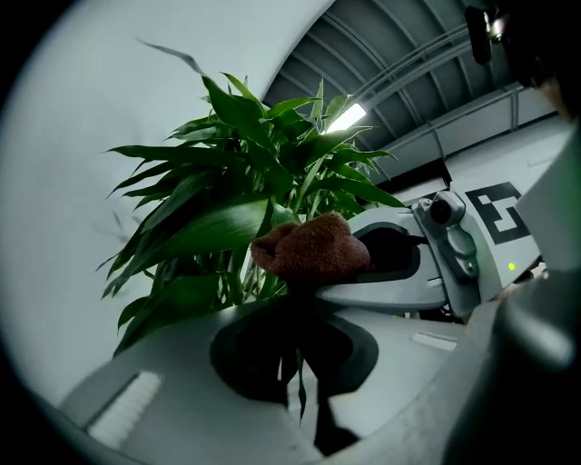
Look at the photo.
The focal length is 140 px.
Tell which is farther away: the point at x=216, y=160 or the cloth at x=312, y=251.
Answer:
the point at x=216, y=160
depth of the point at x=388, y=275
Use centimetres.
Answer:
8.2 cm
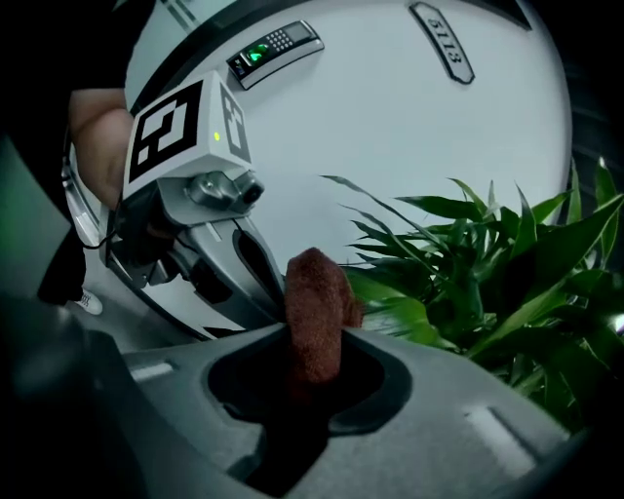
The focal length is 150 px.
Tell which is farther away: the point at x=262, y=124 or the cloth at x=315, y=313.
Answer:
the point at x=262, y=124
depth of the point at x=304, y=182
Use centimetres.
Answer:
32.1 cm
